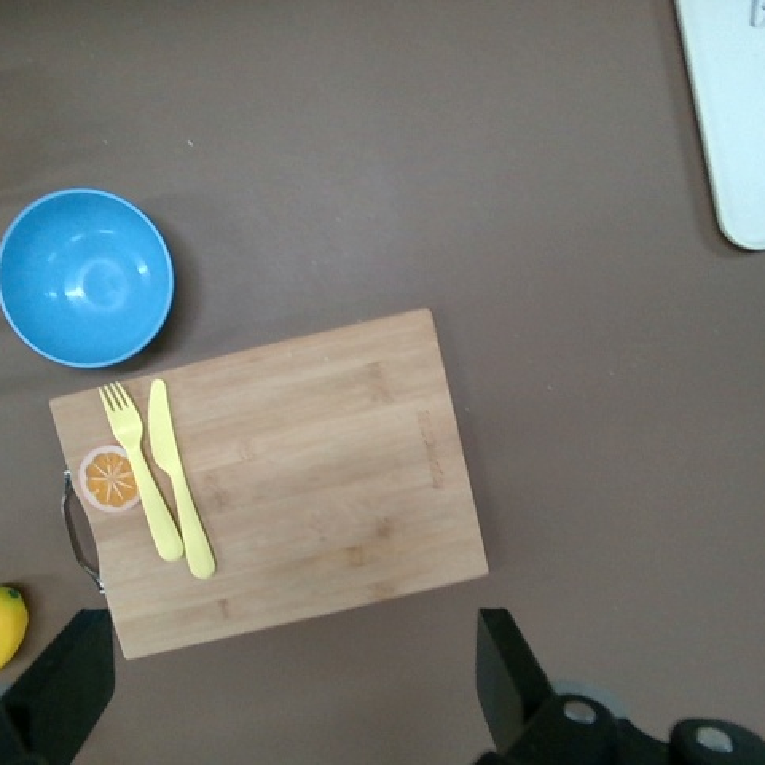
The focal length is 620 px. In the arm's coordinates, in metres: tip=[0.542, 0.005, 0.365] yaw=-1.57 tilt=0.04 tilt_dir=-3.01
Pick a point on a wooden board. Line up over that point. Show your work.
Wooden board: at (274, 478)
Where the gripper would land: (321, 410)
Gap right in the picture ≈ -0.040 m
Gap up in the picture ≈ -0.057 m
Picture right, in the arm's axes = (cos(yaw), sin(yaw)) = (cos(-1.57), sin(-1.57)) = (0.001, -1.000)
Picture up, in the arm's axes = (-sin(yaw), cos(yaw)) = (1.000, 0.001)
Move = gap right × picture right + gap up × picture up = -0.040 × (0.001, -1.000) + (-0.057) × (1.000, 0.001) = (-0.057, 0.040) m
Target = tip + move = (0.542, 0.005) + (-0.057, 0.040) = (0.485, 0.045) m
Distance to move = √((-0.057)² + 0.040²) = 0.070 m
Lined up before the move (within 0.02 m)? 0.070 ≥ 0.02, so no
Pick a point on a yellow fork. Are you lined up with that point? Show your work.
Yellow fork: at (139, 474)
Where the gripper would land: (321, 410)
Gap right in the picture ≈ -0.152 m
Gap up in the picture ≈ -0.049 m
Picture right, in the arm's axes = (cos(yaw), sin(yaw)) = (cos(-1.57), sin(-1.57)) = (0.001, -1.000)
Picture up, in the arm's axes = (-sin(yaw), cos(yaw)) = (1.000, 0.001)
Move = gap right × picture right + gap up × picture up = -0.152 × (0.001, -1.000) + (-0.049) × (1.000, 0.001) = (-0.049, 0.152) m
Target = tip + move = (0.542, 0.005) + (-0.049, 0.152) = (0.493, 0.157) m
Distance to move = √((-0.049)² + 0.152²) = 0.160 m
Lined up (within 0.02 m)? 0.160 ≥ 0.02, so no
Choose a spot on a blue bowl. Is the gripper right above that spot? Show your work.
Blue bowl: at (83, 278)
Where the gripper would land: (321, 410)
Gap right in the picture ≈ -0.192 m
Gap up in the picture ≈ 0.114 m
Picture right, in the arm's axes = (cos(yaw), sin(yaw)) = (cos(-1.57), sin(-1.57)) = (0.001, -1.000)
Picture up, in the arm's axes = (-sin(yaw), cos(yaw)) = (1.000, 0.001)
Move = gap right × picture right + gap up × picture up = -0.192 × (0.001, -1.000) + 0.114 × (1.000, 0.001) = (0.114, 0.192) m
Target = tip + move = (0.542, 0.005) + (0.114, 0.192) = (0.656, 0.197) m
Distance to move = √(0.114² + 0.192²) = 0.223 m
Lined up (within 0.02 m)? 0.223 ≥ 0.02, so no
